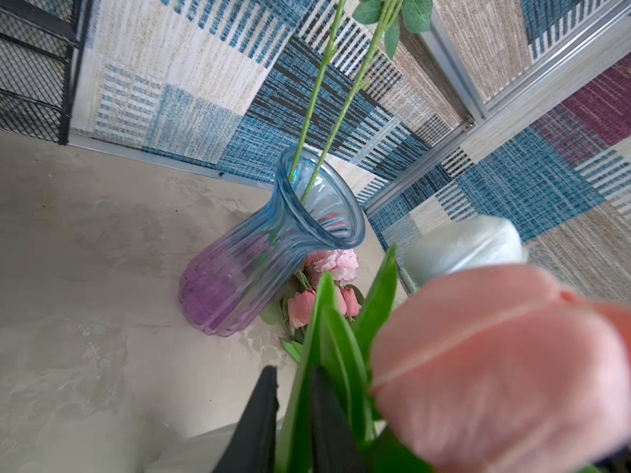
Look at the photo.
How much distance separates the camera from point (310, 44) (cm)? 39.0 cm
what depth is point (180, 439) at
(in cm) 25.0 cm
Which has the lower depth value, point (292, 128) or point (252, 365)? point (252, 365)
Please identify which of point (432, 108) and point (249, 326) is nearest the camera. point (249, 326)
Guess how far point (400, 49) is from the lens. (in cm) 47.7 cm
